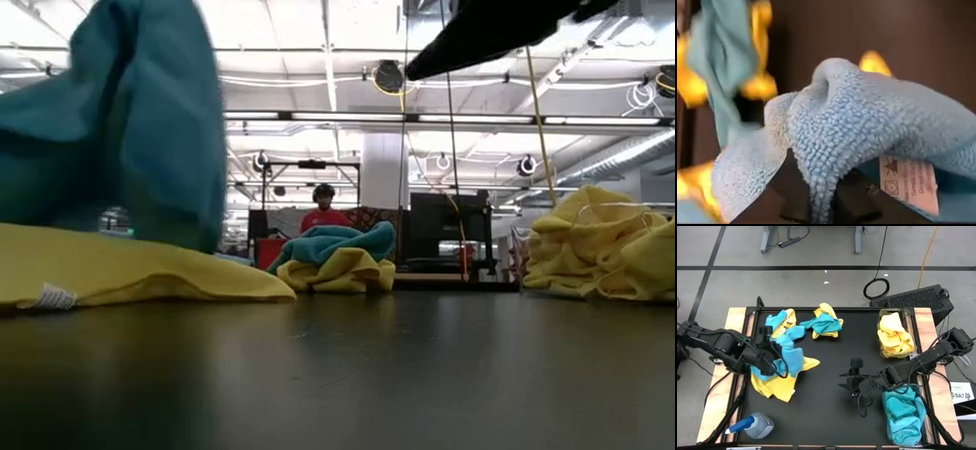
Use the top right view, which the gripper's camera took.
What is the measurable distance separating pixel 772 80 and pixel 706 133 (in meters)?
0.15

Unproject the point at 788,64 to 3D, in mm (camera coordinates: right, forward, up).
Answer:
(-58, 446, 72)

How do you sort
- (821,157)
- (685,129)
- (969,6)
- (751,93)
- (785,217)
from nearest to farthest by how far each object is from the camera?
(785,217) < (821,157) < (969,6) < (751,93) < (685,129)

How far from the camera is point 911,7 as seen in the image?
15.63 inches

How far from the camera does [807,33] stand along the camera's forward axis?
17.49 inches

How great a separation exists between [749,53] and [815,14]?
118 millimetres

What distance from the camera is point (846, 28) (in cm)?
42.3

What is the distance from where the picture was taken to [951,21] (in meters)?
0.38

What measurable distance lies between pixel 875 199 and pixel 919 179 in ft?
0.15

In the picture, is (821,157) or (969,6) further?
(969,6)

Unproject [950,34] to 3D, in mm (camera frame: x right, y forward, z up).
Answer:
(145, 375, 92)

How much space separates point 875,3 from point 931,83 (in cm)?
13.4

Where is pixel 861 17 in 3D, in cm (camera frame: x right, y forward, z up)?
(4.7, 41.8, 12.9)

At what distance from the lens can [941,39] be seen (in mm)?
378

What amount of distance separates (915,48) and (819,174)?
33.5 cm

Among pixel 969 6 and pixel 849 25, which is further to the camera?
pixel 849 25

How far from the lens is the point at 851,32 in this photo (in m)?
0.42

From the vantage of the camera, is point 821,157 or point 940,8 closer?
point 821,157

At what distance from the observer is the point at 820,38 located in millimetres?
434

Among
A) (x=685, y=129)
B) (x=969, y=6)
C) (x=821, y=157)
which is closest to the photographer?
(x=821, y=157)

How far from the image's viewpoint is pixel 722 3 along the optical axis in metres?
0.40

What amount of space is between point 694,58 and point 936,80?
0.32m

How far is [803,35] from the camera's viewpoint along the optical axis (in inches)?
17.55
